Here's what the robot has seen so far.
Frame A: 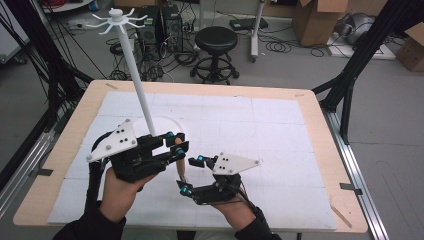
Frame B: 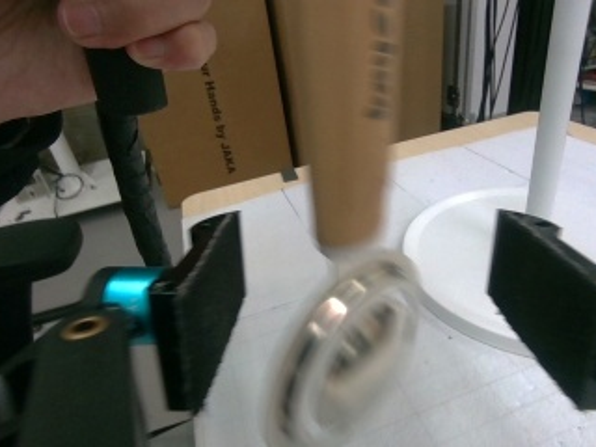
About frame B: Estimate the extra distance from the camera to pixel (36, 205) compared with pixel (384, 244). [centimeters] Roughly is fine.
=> 178
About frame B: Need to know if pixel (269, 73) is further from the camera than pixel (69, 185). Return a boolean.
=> False
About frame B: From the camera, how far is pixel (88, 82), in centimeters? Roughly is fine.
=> 18
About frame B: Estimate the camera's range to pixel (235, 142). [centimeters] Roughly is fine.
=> 187
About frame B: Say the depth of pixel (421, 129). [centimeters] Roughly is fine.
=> 209
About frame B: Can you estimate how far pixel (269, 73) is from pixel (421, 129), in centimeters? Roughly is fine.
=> 85
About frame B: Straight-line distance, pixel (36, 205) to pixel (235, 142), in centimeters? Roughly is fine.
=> 112
